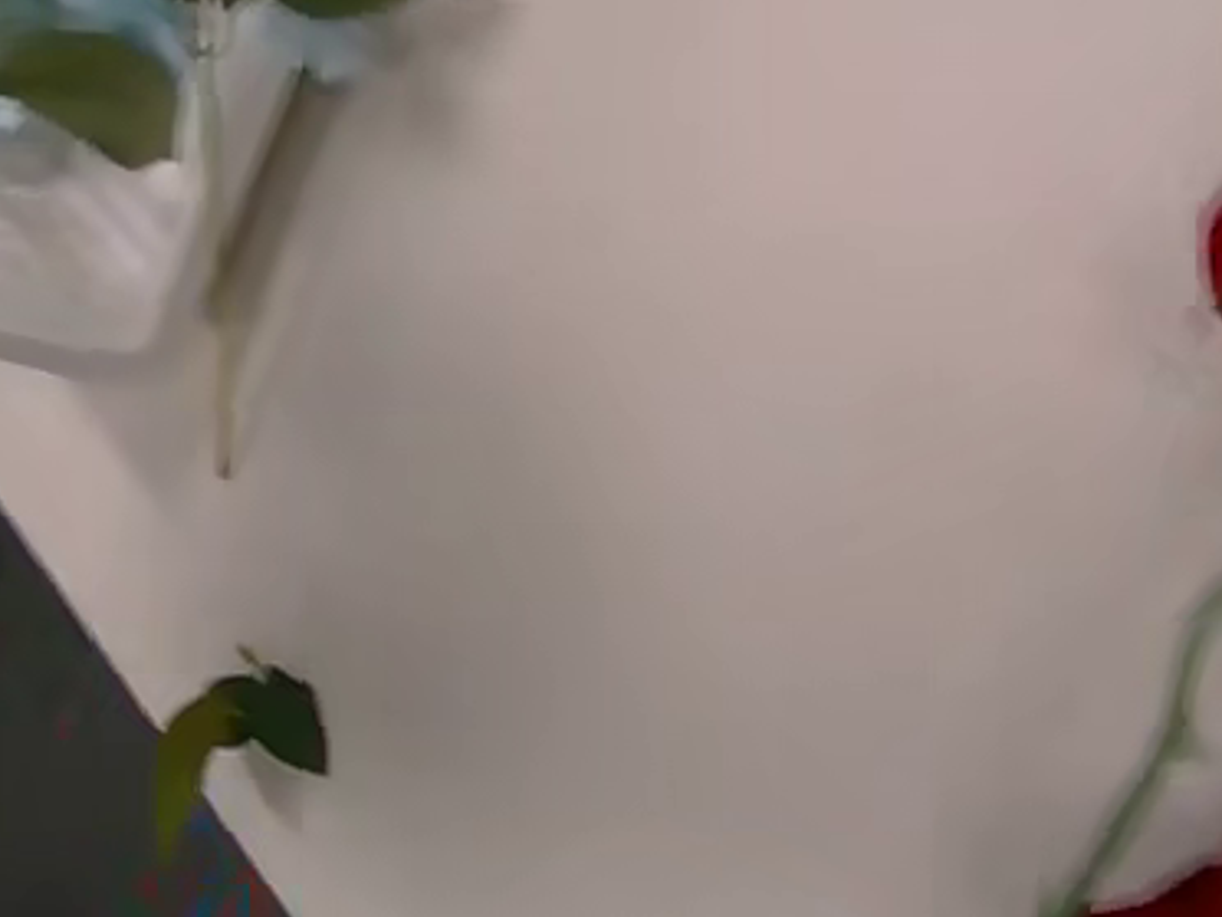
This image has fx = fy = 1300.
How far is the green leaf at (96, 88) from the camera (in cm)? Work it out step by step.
Actual size ≈ 8.4 cm
Edges: (16, 44), (171, 130)
Size in pixels = √((171 - 16)² + (130 - 44)²) = 177 px
Depth = focal length × actual size / size in pixels = 1300 × 8.4 / 177 = 61.7 cm
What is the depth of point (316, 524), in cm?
57.2
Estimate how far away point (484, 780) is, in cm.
49.0
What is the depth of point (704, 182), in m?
0.444
